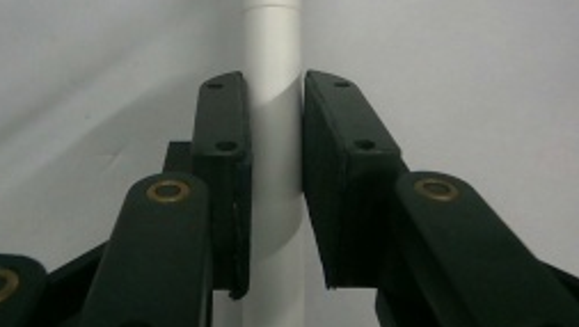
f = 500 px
What's the camera depth reading for the surface at <207, 225>, in cm? Round it. Roughly 6 cm.
The surface at <5, 62> is less than 5 cm from camera, true? No.
How much distance separates the camera from the surface at <330, 236>, in cm? Round it. Roughly 8 cm.
Depth reading at the surface at <289, 26>, in cm? Round it. Roughly 10 cm.
